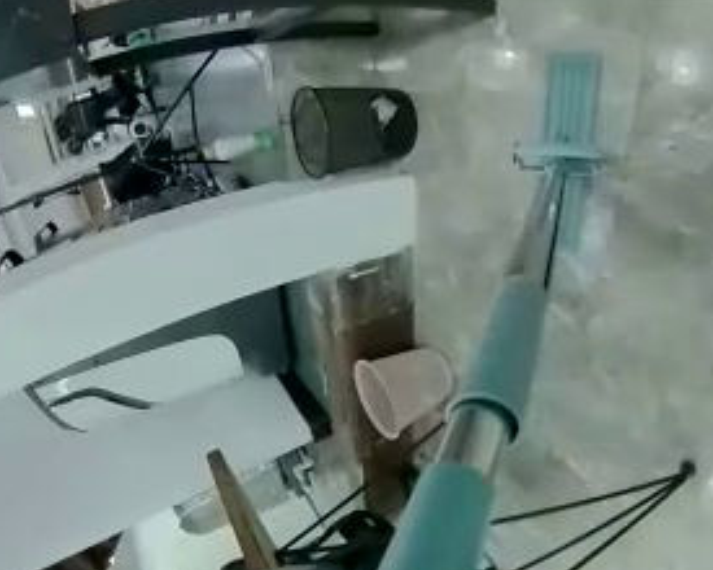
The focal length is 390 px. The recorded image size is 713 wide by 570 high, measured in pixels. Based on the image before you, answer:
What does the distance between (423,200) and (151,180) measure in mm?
3004

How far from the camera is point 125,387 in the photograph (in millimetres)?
1367

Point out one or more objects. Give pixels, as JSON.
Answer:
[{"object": "shaft", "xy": [465, 431]}]

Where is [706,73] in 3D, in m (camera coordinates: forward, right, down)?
(0.418, 0.471, -0.331)

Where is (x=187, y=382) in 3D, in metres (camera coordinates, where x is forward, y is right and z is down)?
(1.506, -0.689, 0.370)

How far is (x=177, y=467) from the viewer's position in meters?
1.410

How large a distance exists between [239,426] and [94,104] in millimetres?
4133

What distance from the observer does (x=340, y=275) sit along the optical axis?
1134 millimetres

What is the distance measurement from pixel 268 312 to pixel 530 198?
1.059m

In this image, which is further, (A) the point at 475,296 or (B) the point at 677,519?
(A) the point at 475,296

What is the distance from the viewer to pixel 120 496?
1306 millimetres

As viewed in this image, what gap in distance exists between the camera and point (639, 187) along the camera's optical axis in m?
0.561

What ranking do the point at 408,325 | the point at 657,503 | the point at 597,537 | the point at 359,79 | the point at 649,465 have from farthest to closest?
the point at 408,325
the point at 359,79
the point at 597,537
the point at 649,465
the point at 657,503

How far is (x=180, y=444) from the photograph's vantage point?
1464 millimetres

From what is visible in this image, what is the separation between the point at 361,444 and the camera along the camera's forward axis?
4.732 ft

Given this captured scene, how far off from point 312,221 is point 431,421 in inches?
35.22

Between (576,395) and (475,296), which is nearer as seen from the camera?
(576,395)

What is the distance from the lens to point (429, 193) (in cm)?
107.8
